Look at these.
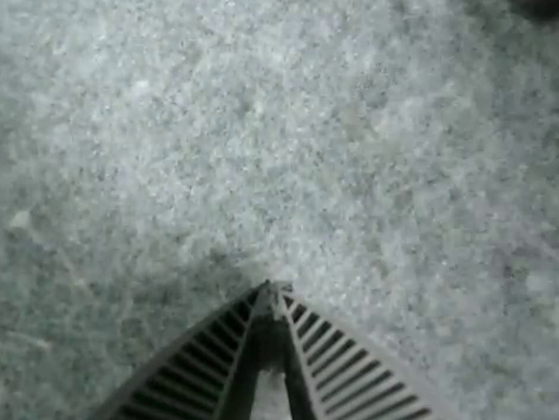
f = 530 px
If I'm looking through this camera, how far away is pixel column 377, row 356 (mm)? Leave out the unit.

96

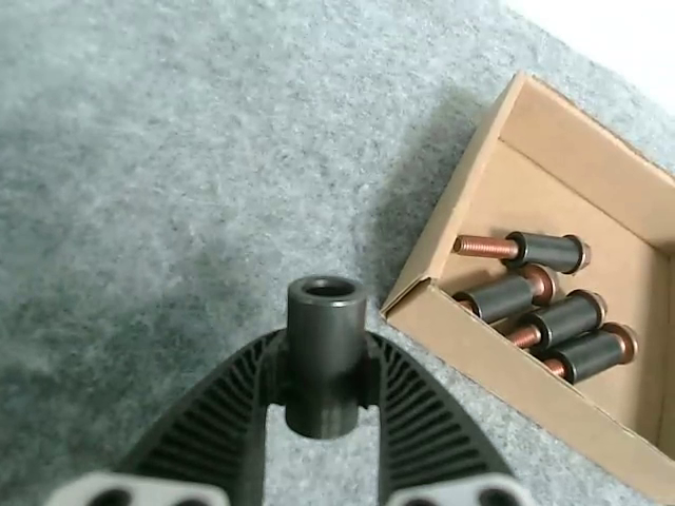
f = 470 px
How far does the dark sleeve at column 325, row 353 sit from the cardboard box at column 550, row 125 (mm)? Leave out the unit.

216

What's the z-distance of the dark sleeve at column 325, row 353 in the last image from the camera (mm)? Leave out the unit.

108

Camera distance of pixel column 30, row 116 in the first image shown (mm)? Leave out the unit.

160

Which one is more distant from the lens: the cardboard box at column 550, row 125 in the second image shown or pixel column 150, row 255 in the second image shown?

cardboard box at column 550, row 125 in the second image shown

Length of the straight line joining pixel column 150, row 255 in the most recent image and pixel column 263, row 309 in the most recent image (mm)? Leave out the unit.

45

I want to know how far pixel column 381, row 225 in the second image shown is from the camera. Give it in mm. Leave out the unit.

220

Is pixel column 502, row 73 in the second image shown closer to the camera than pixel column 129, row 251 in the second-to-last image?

no

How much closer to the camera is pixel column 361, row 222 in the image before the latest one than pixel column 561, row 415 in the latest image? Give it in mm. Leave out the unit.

45

